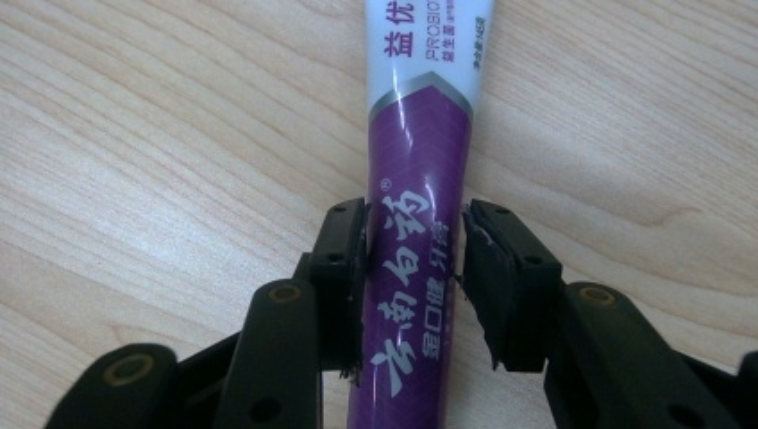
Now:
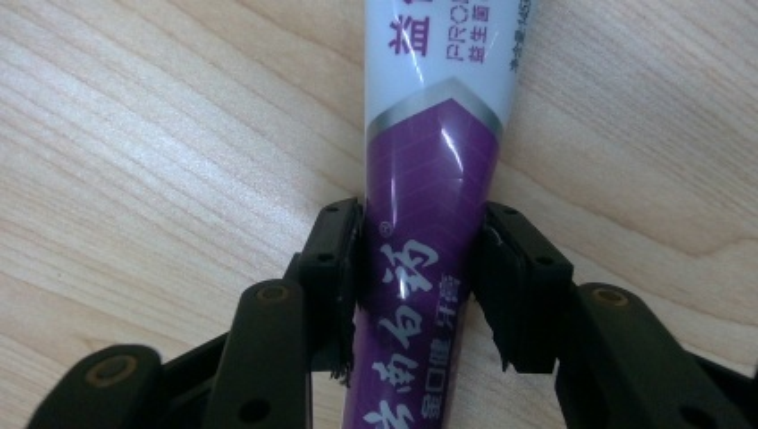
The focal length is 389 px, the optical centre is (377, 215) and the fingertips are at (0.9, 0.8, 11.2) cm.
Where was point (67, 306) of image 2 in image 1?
[101, 293]
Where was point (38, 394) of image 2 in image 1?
[60, 387]
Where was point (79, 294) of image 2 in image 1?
[114, 280]
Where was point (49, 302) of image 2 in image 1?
[85, 290]
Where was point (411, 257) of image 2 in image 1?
[407, 204]
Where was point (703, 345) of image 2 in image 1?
[672, 310]
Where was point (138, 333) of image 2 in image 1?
[164, 318]
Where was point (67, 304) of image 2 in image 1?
[101, 291]
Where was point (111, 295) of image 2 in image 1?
[143, 281]
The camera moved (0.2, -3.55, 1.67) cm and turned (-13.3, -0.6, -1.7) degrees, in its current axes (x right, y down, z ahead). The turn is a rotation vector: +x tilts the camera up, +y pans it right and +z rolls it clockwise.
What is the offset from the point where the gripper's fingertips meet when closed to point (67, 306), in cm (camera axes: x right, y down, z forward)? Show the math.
In image 1: (101, 293)
Lens distortion: small
Corrected for the turn = (101, 293) rotated by (13.3, 0.6, 1.7) degrees = (111, 194)
Shift in y = 194 - 306 = -112 px
Pixels from centre = 194 - 215 = -21 px
Depth = (focal length · move down - pixels from centre · move ahead) / shift = (389 · (-3.55) - (-21) · 1.67) / (-112) = (-1380.95 - (-35.07)) / (-112) = -1345.88 / (-112) = 12.0 cm
Right of the camera = (x - centre x) · depth / focal length = (67 - 377) · 12.0 / 389 = -9.6 cm
Down from the camera = (y - centre y) · depth / focal length = (306 - 215) · 12.0 / 389 = 2.8 cm
From the fingertips = (right, down, depth) - fingertips = (-9.6, 2.8, 12.0) - (0.9, 0.8, 11.2) = (-10.5, 2.0, 0.8) cm
Between the fingers? no
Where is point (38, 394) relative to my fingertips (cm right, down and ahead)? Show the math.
In image 1: (60, 387)
Lens distortion: small
Corrected for the turn = (60, 387) rotated by (13.3, 0.6, 1.7) degrees = (84, 278)
Shift in y = 278 - 394 = -116 px
Pixels from centre = 278 - 215 = 63 px
Depth = (focal length · move down - pixels from centre · move ahead) / shift = (389 · (-3.55) - 63 · 1.67) / (-116) = (-1380.95 - 105.21) / (-116) = -1486.16 / (-116) = 12.8 cm
Right of the camera = (x - centre x) · depth / focal length = (38 - 377) · 12.8 / 389 = -11.2 cm
Down from the camera = (y - centre y) · depth / focal length = (394 - 215) · 12.8 / 389 = 5.9 cm
From the fingertips = (right, down, depth) - fingertips = (-11.2, 5.9, 12.8) - (0.9, 0.8, 11.2) = (-12.1, 5.1, 1.6) cm
Between the fingers? no
